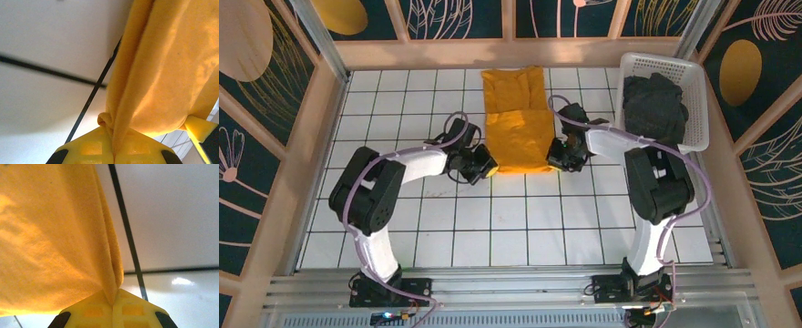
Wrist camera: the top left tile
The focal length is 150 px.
sensor-to-spot at (211, 141) distance (inches) ... 7.0
range to the mustard fabric seen at (166, 65) (inches) ... 4.5
measured distance the mustard fabric seen at (166, 65) to the spot at (98, 49) (inches) ... 2.5
